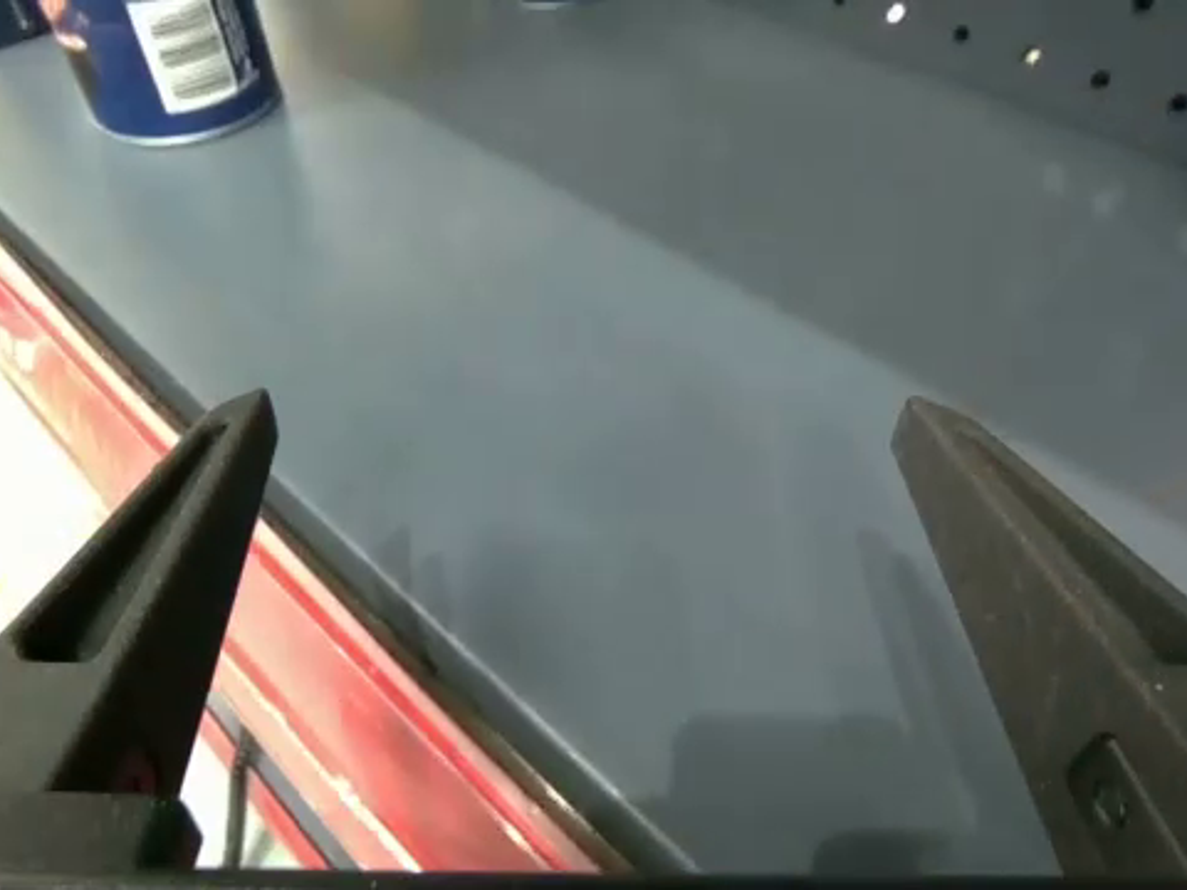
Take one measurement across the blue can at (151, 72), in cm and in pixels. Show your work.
Real size ≈ 6.8 cm
Edges: (75, 72), (273, 72)
Apparent size = 273 − 75 = 198 px
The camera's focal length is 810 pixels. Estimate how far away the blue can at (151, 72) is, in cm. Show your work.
Depth = focal length × real size ÷ apparent size = 810 × 6.8 ÷ 198 = 27.8 cm
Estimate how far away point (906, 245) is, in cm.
26.0
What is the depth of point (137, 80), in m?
0.279
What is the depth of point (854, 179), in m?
0.288
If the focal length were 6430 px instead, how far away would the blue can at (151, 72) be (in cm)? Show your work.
Depth = focal length × real size ÷ apparent size = 6430 × 6.8 ÷ 198 = 220.8 cm
